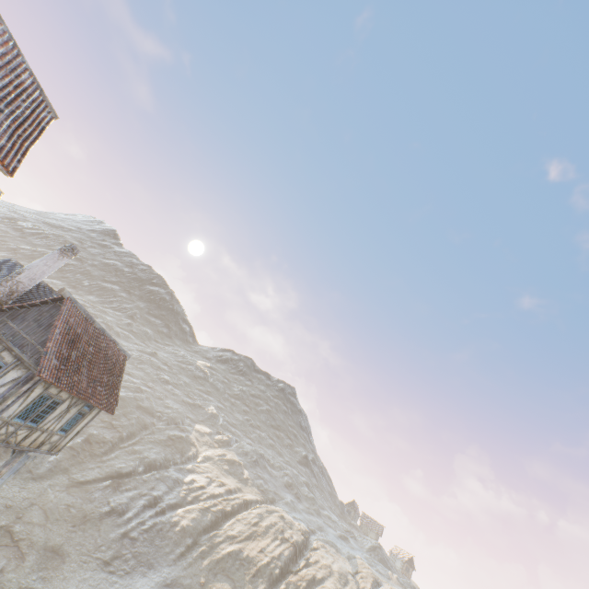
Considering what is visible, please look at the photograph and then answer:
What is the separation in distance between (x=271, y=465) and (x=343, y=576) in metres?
31.8

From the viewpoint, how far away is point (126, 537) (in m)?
28.2

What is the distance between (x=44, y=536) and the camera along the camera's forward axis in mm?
24062

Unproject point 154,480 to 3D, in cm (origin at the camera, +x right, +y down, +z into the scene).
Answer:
(-1747, 2320, 3666)

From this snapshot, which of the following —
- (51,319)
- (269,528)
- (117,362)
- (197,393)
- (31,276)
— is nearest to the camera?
(51,319)

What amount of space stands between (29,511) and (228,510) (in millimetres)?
22890

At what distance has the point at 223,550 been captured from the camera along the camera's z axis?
32.7 m

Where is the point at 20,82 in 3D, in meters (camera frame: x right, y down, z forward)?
(-8.90, -6.90, 9.58)

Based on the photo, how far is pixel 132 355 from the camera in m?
69.4

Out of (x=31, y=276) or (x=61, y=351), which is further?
(x=31, y=276)

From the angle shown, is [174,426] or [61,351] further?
[174,426]

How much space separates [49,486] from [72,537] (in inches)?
221

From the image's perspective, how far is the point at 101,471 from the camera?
3331 centimetres

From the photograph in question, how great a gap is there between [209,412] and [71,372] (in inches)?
2385

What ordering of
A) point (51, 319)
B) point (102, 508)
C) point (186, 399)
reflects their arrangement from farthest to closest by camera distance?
point (186, 399) → point (102, 508) → point (51, 319)

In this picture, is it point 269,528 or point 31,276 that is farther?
point 269,528

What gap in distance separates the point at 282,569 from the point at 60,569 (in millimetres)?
23015

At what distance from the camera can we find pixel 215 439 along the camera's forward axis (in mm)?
59750

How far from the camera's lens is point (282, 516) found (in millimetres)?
43781

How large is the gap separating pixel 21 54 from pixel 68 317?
1007 centimetres

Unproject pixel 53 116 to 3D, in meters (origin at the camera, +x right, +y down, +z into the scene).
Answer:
(-9.03, -6.68, 11.05)

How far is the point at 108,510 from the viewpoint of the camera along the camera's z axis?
29.4 metres

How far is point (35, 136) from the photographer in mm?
10086
